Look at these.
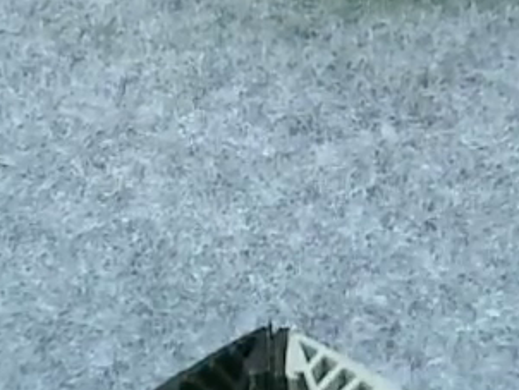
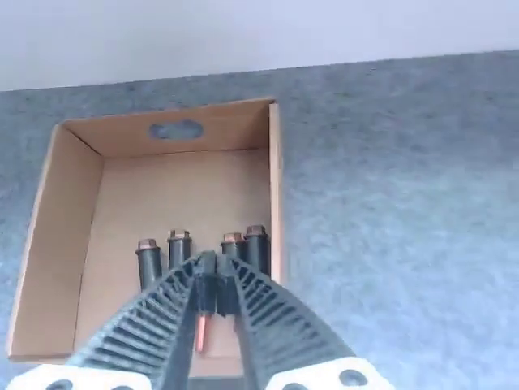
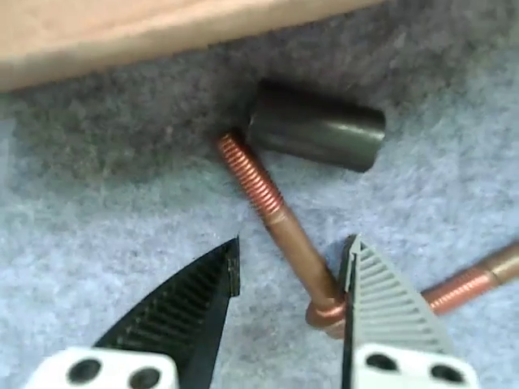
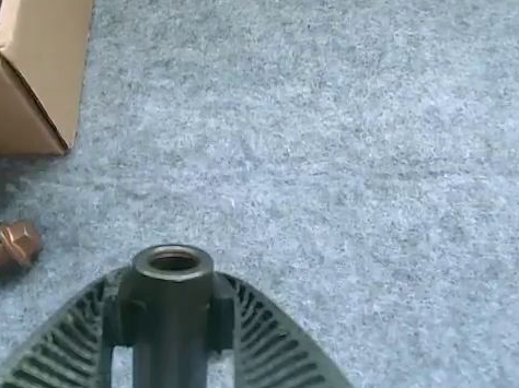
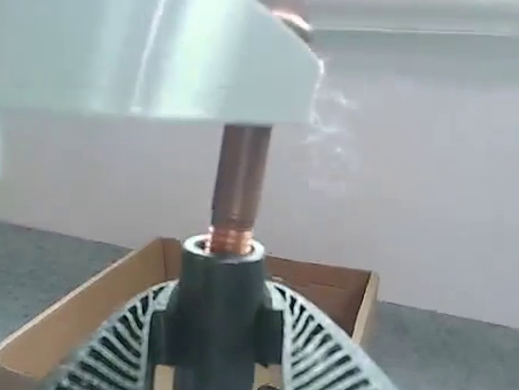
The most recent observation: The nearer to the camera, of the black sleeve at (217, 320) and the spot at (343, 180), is the black sleeve at (217, 320).
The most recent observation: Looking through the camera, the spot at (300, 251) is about 495 mm away.
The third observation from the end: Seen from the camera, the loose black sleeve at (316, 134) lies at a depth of 82 mm.
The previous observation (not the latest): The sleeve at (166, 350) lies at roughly 107 mm from the camera.
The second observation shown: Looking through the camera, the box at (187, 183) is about 351 mm away.
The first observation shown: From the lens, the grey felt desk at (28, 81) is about 150 mm away.
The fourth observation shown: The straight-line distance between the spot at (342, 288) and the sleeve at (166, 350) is 104 mm.
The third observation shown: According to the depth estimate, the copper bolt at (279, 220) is 101 mm from the camera.
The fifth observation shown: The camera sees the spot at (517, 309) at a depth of 435 mm.
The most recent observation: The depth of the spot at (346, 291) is 396 mm.
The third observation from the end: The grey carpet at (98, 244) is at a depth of 113 mm.
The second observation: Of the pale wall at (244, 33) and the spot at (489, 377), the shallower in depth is the spot at (489, 377).
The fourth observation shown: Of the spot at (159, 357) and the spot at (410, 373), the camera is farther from the spot at (410, 373).
